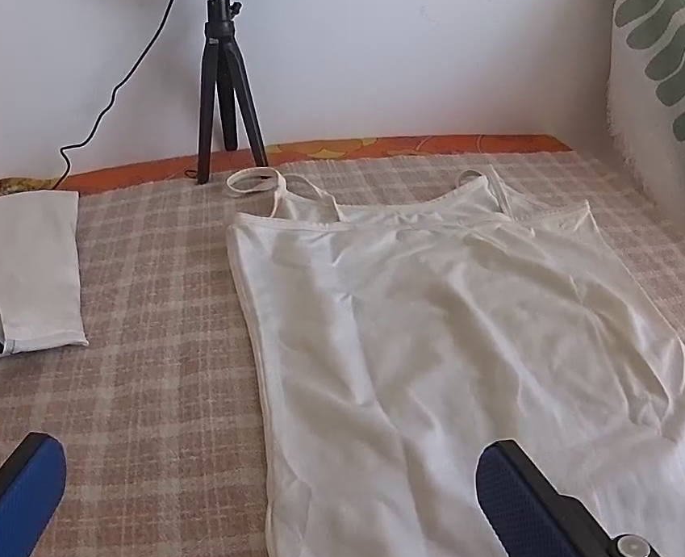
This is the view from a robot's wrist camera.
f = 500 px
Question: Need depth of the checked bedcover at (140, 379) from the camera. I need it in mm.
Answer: Estimated at 305 millimetres.

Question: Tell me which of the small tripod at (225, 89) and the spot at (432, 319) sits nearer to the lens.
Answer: The spot at (432, 319), by the look of it.

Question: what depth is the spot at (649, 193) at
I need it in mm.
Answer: It's roughly 570 millimetres from the lens.

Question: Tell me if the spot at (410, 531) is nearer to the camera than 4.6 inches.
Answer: No

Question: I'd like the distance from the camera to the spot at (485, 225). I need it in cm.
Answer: The spot at (485, 225) sits about 45.5 centimetres away.

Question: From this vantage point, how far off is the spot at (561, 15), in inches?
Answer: Somewhere near 23.8 inches.

